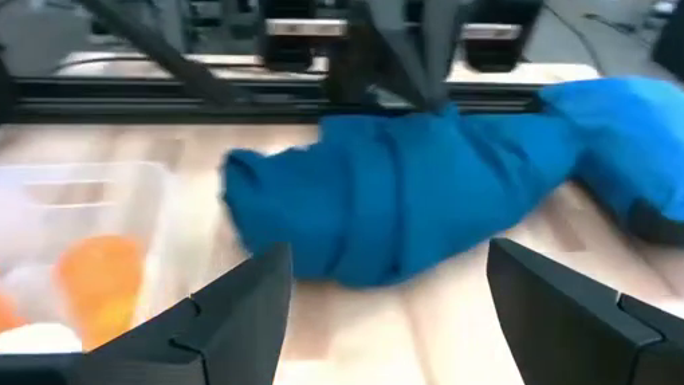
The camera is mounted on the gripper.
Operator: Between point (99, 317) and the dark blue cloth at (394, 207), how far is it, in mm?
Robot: 176 mm
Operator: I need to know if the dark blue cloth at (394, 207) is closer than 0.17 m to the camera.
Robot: no
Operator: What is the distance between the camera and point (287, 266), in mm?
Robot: 98 mm
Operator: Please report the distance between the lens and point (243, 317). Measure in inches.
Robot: 2.8 in
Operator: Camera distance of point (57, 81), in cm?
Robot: 49.7 cm
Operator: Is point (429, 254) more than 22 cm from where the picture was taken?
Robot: yes
